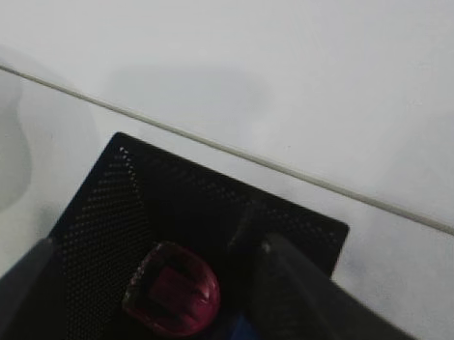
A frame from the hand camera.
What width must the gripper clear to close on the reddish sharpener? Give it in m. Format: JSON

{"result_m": 0.040}

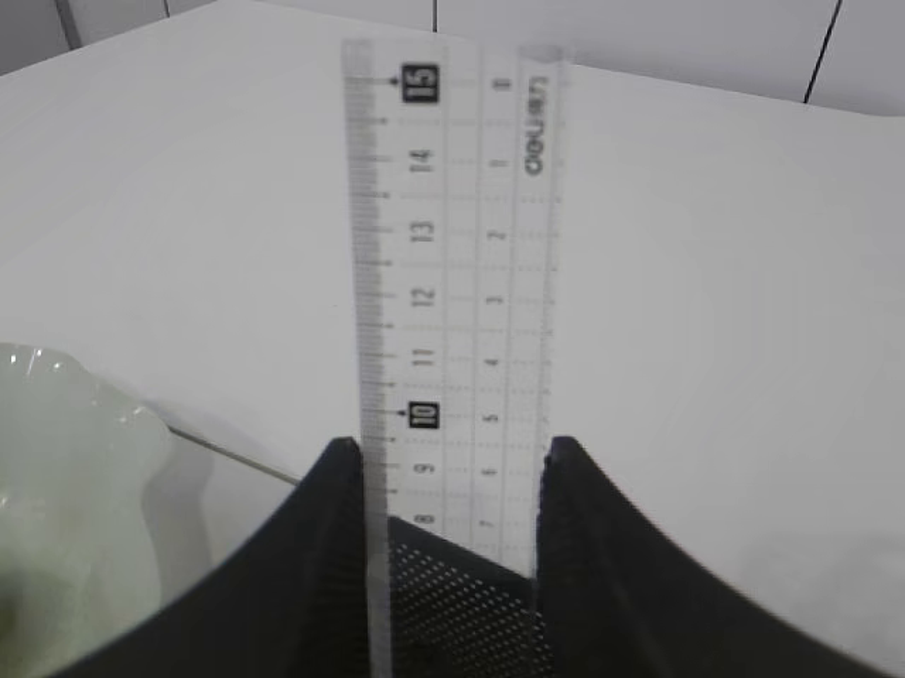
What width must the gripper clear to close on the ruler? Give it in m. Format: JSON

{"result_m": 0.029}

